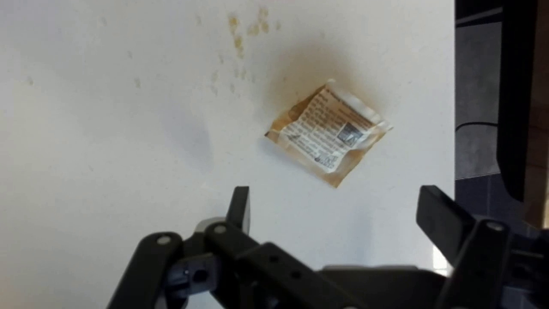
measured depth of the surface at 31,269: 200 mm.
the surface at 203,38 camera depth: 167 mm.
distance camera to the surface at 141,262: 96 mm.
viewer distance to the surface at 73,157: 182 mm.
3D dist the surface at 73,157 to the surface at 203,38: 102 mm.
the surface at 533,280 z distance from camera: 113 mm.
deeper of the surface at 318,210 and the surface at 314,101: The surface at 318,210.
